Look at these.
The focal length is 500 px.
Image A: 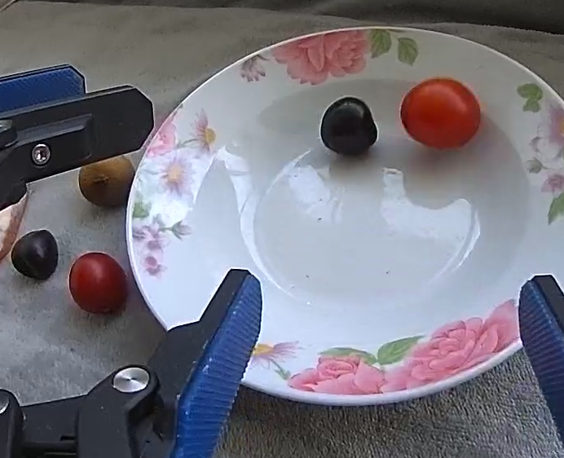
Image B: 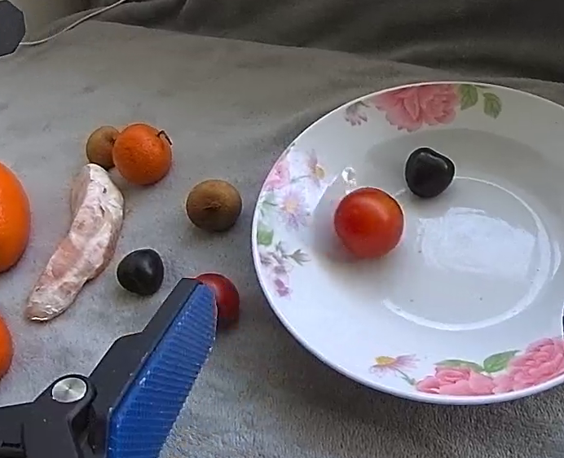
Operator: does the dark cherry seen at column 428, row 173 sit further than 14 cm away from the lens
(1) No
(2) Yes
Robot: 2
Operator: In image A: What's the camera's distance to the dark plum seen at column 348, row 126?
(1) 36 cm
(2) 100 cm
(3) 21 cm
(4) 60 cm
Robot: 3
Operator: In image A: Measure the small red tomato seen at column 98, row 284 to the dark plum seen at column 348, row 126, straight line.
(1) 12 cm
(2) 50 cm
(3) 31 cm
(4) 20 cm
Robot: 1
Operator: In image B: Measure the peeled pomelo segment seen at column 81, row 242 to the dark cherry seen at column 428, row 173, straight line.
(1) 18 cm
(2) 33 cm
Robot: 1
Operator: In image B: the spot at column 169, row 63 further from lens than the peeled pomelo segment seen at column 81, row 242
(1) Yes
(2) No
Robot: 1
